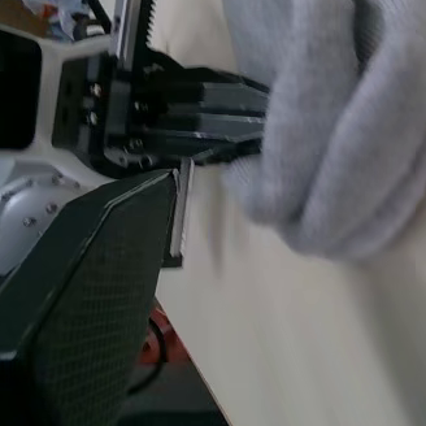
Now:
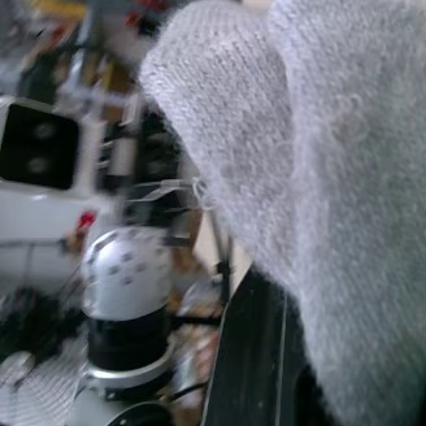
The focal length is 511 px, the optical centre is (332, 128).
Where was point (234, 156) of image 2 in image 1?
moved
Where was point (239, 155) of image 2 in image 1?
moved
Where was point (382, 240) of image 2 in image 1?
moved
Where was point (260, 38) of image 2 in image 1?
moved
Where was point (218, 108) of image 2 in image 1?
moved
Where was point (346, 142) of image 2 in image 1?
moved
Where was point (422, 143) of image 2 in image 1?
moved
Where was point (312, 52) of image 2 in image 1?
moved
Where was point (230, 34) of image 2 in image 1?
moved
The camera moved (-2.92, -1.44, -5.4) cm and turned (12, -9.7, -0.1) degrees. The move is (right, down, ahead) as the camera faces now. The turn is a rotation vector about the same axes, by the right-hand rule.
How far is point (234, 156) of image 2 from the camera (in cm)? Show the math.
Match in image 1: it moved, so can't triangulate
Estimated depth ≈ 6.3 cm
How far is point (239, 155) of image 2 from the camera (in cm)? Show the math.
Match in image 1: it moved, so can't triangulate
Estimated depth ≈ 6.3 cm
